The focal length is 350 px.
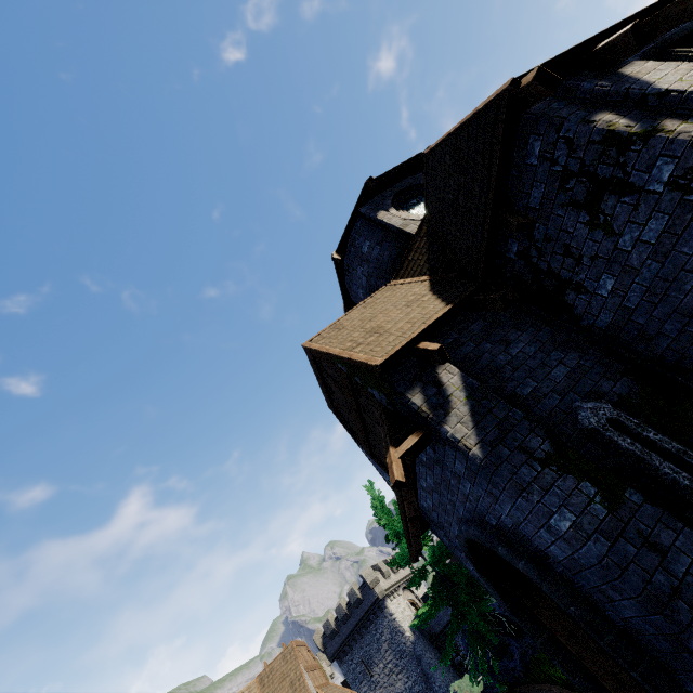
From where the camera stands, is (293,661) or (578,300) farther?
(293,661)

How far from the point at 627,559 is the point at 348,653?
1931 inches

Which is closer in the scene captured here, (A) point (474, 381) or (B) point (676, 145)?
(B) point (676, 145)

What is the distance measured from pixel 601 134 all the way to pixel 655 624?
5333 mm

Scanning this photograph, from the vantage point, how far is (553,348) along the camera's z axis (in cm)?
571

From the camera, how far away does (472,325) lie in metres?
6.32

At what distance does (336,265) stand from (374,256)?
62.3 inches

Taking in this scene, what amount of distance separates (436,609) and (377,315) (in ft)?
48.5

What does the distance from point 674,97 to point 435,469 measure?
5.93 metres

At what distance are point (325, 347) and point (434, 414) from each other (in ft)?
10.6

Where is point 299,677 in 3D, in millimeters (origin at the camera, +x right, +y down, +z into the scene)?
(-2963, 20809, 21797)

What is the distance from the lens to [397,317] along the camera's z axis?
6.94 m

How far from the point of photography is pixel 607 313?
5.25 metres

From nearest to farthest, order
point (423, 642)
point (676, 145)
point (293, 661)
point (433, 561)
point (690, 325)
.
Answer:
1. point (676, 145)
2. point (690, 325)
3. point (433, 561)
4. point (293, 661)
5. point (423, 642)

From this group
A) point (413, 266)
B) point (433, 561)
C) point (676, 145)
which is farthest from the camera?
point (433, 561)

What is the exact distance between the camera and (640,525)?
12.5 ft

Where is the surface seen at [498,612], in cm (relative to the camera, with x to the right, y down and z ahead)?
(667, 1165, 1519)

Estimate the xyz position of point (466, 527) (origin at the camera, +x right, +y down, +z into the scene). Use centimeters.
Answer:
(217, 329, 628)

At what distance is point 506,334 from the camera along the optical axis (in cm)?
606

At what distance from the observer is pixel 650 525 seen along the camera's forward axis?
3799 mm

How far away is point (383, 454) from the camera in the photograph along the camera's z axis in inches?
364

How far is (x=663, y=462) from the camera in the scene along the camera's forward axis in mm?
4266

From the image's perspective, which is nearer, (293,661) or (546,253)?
(546,253)
